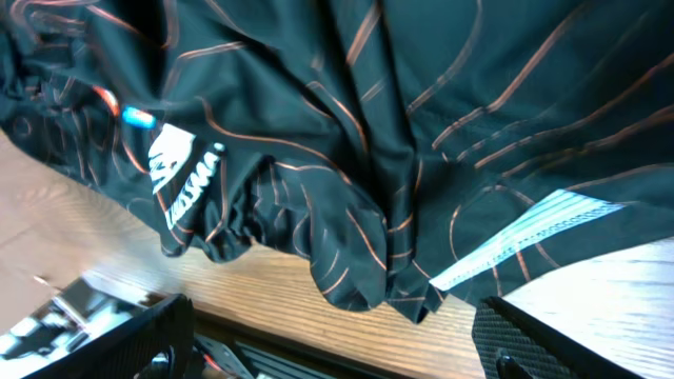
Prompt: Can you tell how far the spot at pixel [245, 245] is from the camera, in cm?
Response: 25 cm

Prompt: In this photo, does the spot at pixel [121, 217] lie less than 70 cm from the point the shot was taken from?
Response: Yes

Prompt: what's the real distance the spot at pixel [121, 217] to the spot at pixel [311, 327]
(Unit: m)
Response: 0.24 m

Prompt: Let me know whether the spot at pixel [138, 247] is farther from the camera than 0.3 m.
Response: Yes

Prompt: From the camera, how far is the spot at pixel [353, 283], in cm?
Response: 17 cm

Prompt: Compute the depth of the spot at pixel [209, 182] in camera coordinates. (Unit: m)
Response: 0.18 m

